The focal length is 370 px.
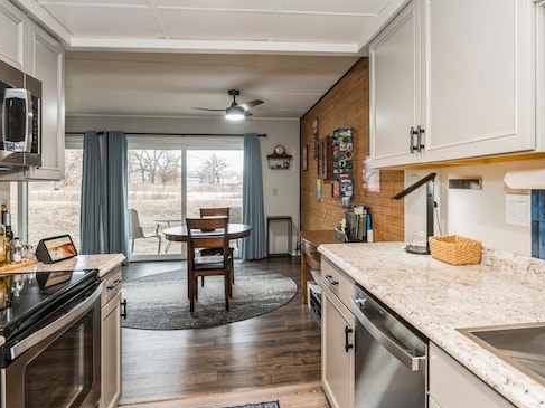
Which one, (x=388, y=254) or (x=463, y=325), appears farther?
(x=388, y=254)

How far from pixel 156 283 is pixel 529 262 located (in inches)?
170

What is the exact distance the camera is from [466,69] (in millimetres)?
1344

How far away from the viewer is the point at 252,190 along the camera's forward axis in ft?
20.1

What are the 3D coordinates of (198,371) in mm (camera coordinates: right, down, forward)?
(-505, 1163, 2602)

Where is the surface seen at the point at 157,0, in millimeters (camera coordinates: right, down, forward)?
(-625, -1114, 2056)

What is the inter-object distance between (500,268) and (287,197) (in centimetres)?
493

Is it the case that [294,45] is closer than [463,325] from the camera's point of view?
No

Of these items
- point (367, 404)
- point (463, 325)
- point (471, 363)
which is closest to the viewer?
point (471, 363)

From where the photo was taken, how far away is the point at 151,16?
224 cm

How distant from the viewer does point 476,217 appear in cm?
176

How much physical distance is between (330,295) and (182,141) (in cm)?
469

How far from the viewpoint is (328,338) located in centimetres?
214

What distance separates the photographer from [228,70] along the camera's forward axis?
3.75 m

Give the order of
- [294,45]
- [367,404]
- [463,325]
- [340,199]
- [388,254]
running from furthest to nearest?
[340,199]
[294,45]
[388,254]
[367,404]
[463,325]

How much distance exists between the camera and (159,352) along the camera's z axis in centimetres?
290

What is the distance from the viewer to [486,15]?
48.0 inches

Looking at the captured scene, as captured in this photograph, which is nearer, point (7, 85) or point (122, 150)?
point (7, 85)

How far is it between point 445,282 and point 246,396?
1.51m

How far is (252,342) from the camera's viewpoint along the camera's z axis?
3008 mm

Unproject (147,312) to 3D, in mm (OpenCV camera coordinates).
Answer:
(-1226, 1070, 3735)

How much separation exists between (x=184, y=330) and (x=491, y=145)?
289 centimetres

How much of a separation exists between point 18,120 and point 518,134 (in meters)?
1.94
